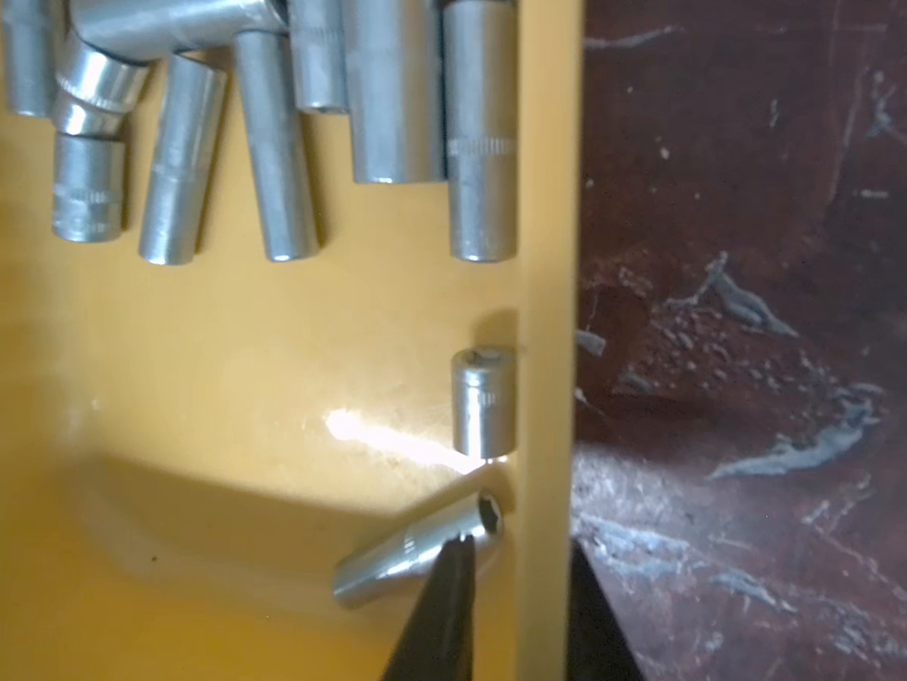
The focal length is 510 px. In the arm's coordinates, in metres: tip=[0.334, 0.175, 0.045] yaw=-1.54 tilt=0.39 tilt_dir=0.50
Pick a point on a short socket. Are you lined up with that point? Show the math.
Short socket: at (483, 405)
Spot straight below the gripper: (537, 477)
Offset right in the picture: about -0.010 m
Offset up in the picture: about 0.022 m
Picture right, in the arm's axes = (cos(yaw), sin(yaw)) = (cos(-1.54), sin(-1.54)) = (0.031, -1.000)
Picture up, in the arm's axes = (-sin(yaw), cos(yaw)) = (1.000, 0.031)
Move = offset right * picture right + offset up * picture up = -0.010 * (0.031, -1.000) + 0.022 * (1.000, 0.031) = (0.022, 0.011) m
Goal = tip + move = (0.334, 0.175) + (0.022, 0.011) = (0.356, 0.186) m
Distance to move = sqrt(0.022^2 + 0.011^2) = 0.025 m
Lined up (within 0.02 m)? 0.025 >= 0.02, so no
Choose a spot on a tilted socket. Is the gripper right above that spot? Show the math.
Tilted socket: at (382, 570)
Spot straight below the gripper: (537, 477)
Offset right in the picture: about -0.039 m
Offset up in the picture: about -0.023 m
Picture right, in the arm's axes = (cos(yaw), sin(yaw)) = (cos(-1.54), sin(-1.54)) = (0.031, -1.000)
Picture up, in the arm's axes = (-sin(yaw), cos(yaw)) = (1.000, 0.031)
Move = offset right * picture right + offset up * picture up = -0.039 * (0.031, -1.000) + (-0.023) * (1.000, 0.031) = (-0.024, 0.038) m
Goal = tip + move = (0.334, 0.175) + (-0.024, 0.038) = (0.310, 0.213) m
Distance to move = sqrt((-0.024)^2 + 0.038^2) = 0.045 m
Lined up (within 0.02 m)? 0.045 >= 0.02, so no
